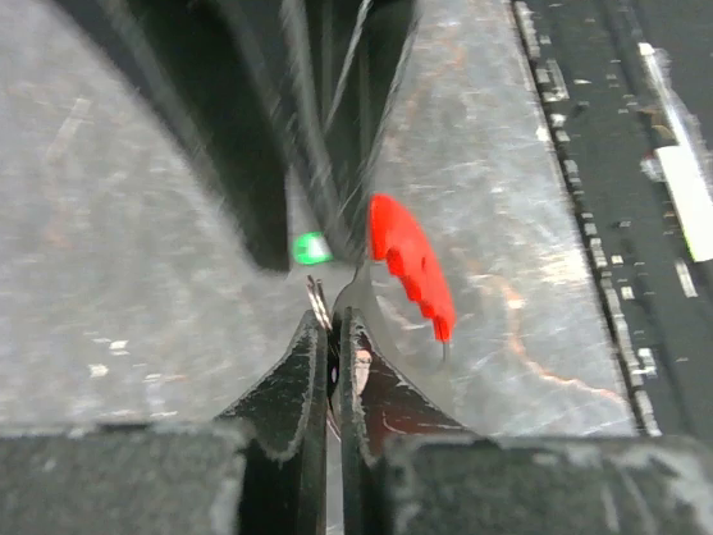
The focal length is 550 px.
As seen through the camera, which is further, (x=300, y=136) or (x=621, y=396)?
(x=621, y=396)

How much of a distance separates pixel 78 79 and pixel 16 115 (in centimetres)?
7.9

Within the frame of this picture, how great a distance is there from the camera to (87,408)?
407 mm

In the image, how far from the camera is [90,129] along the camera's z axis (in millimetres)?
483

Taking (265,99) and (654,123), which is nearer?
(265,99)

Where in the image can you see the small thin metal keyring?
[318, 306]

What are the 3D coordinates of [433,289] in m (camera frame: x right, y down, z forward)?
(0.031, 0.009, 0.223)

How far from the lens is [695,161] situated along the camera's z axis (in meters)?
0.311

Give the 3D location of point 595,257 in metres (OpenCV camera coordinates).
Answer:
(0.136, -0.006, 0.318)

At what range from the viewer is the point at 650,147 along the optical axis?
0.322 meters

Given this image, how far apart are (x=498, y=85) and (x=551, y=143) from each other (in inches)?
2.19

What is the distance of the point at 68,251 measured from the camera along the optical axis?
0.454 meters

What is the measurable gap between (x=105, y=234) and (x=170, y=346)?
12.0cm

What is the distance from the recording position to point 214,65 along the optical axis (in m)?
0.137

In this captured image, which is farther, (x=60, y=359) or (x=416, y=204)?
(x=60, y=359)

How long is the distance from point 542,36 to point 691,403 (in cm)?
24.0

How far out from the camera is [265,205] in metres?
0.153

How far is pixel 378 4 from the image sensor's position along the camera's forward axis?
6.07 inches
